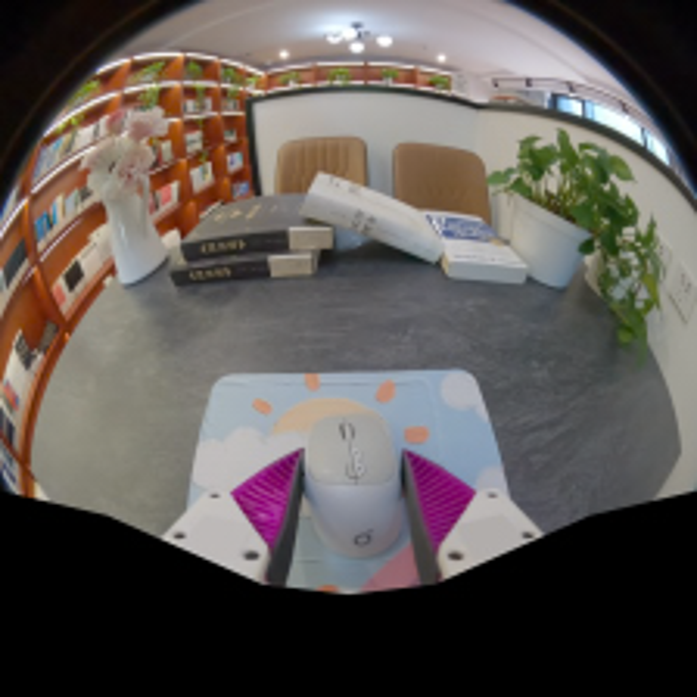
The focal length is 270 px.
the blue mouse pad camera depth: 8.5 inches.
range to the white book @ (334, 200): 12.5 inches.
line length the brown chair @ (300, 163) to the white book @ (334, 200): 36.9 inches.
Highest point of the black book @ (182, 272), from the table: 1.3 inches.
